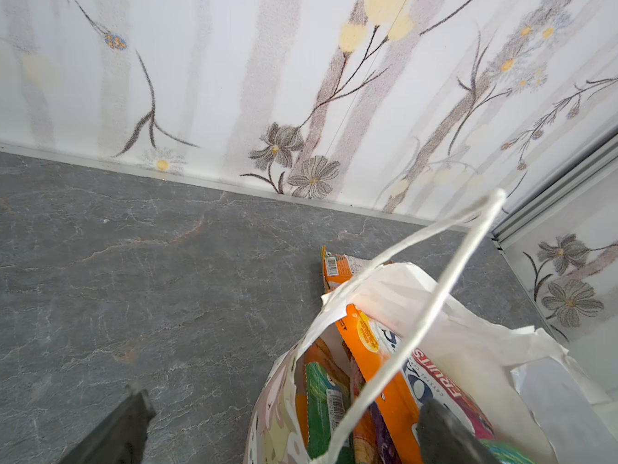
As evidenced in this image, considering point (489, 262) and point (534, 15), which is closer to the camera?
point (534, 15)

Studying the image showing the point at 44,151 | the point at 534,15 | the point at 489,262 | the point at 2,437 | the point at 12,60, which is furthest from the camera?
the point at 489,262

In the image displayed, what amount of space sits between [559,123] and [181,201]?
75.8 cm

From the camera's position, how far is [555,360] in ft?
0.767

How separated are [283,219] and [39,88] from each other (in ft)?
1.301

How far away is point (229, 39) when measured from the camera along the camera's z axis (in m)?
0.410

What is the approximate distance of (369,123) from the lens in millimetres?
568

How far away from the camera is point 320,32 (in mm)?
436

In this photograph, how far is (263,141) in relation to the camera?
538 mm

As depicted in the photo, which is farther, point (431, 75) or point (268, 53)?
point (431, 75)

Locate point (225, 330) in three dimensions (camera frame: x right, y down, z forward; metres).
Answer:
(-0.110, 0.121, 0.395)

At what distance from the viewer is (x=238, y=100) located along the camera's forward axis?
47.5 centimetres

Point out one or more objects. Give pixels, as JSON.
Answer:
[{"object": "upright cord handle", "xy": [470, 248]}]

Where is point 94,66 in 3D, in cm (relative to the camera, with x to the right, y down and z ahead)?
(-28.8, -20.7, 39.0)

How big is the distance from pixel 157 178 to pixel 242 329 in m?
0.282

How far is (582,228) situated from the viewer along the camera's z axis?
762 millimetres

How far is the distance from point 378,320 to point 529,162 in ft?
2.265

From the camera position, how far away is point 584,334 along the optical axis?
2.425 ft
